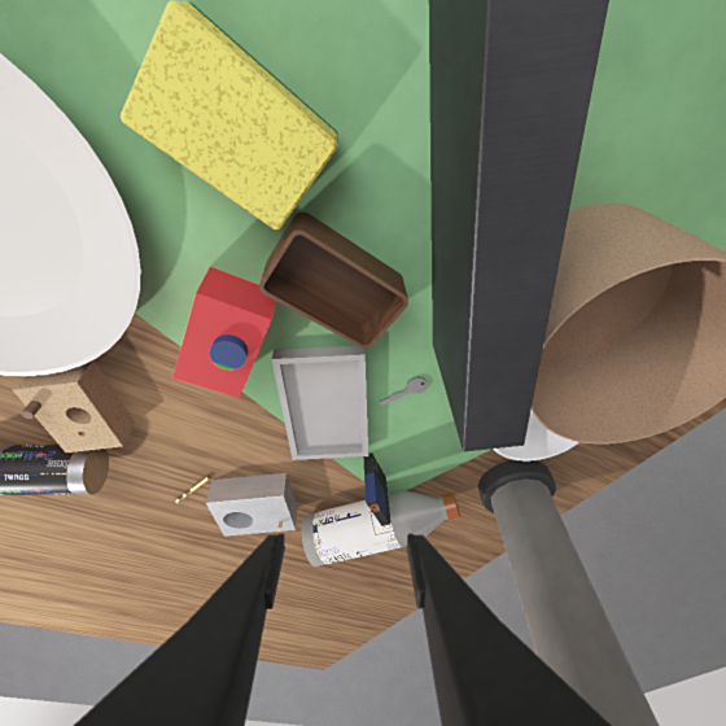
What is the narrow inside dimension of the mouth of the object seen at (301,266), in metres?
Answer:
0.052
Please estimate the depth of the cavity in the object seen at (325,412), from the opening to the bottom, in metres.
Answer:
0.008
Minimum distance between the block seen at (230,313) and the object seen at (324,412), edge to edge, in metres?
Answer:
0.015
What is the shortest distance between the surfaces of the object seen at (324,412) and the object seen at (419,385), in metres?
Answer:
0.013
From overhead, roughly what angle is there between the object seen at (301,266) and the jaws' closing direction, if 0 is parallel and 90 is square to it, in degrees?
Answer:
34
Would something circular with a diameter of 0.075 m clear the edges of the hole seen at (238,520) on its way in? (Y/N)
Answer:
N.
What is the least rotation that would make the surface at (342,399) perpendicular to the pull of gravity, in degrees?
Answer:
0
